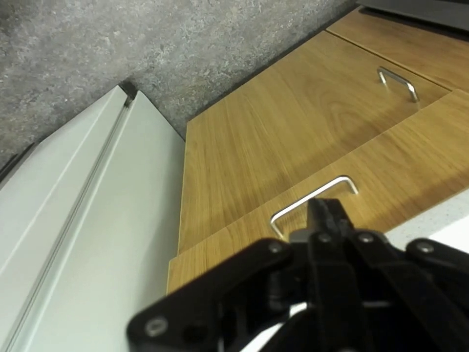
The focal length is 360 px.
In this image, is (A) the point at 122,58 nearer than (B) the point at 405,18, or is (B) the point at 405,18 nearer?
(B) the point at 405,18

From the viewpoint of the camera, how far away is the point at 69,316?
16.36 inches

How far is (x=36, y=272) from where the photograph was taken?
0.420 meters

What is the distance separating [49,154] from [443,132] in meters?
0.742

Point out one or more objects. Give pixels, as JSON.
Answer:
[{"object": "handle", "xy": [301, 201]}]

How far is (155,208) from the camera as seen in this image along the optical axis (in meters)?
0.735

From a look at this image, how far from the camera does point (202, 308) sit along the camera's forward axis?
0.304 feet

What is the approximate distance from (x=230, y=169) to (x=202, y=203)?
84 mm

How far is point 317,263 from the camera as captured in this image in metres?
0.103

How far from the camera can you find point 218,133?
0.841 m

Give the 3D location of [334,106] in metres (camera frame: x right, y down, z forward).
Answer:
(0.173, -0.121, 0.615)

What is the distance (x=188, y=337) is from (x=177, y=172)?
0.880 m

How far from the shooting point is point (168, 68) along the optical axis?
107.4 centimetres

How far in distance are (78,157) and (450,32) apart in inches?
25.56

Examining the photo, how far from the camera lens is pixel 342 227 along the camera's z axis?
13.6 centimetres

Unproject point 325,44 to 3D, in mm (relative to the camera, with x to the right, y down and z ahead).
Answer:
(220, -319, 859)

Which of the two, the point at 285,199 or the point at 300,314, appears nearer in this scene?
the point at 300,314

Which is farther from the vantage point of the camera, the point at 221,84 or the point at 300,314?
the point at 221,84
